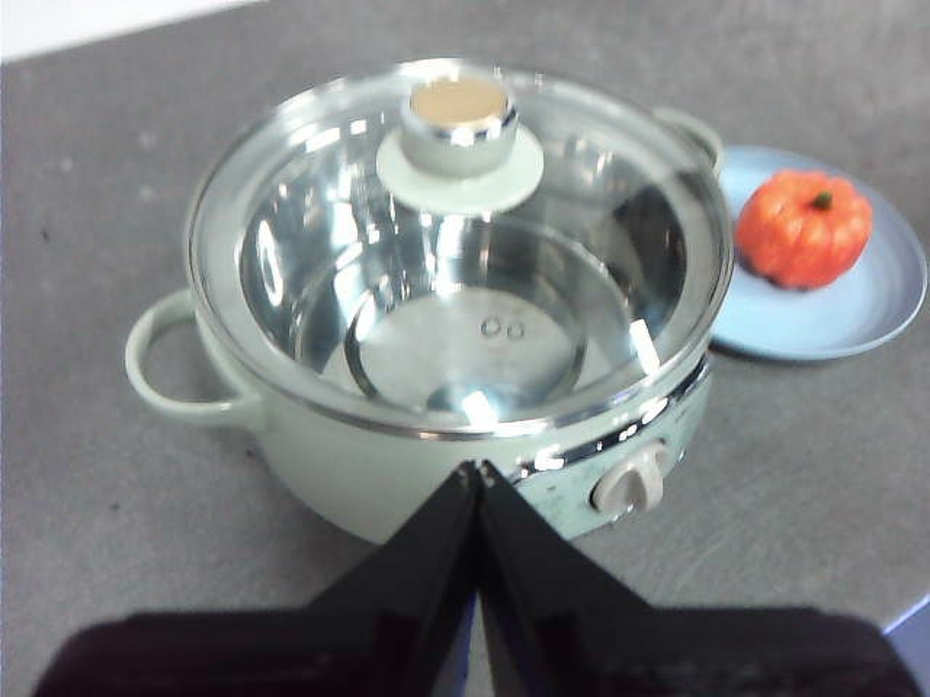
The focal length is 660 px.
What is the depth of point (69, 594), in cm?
33.3
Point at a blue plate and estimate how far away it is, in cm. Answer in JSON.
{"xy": [847, 318], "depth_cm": 43.4}
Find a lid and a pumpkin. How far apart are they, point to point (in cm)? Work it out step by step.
Lid: at (379, 289), depth ≈ 39.1 cm
Pumpkin: at (805, 221), depth ≈ 41.9 cm
Gap in the image plane ≈ 26.9 cm
Depth gap = 41.9 − 39.1 = 2.8 cm
Straight-line distance = √(gap in the image plane² + depth gap²) = √(26.9² + 2.8²) = 27.0 cm
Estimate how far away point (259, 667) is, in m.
0.052
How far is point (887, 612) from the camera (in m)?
0.328
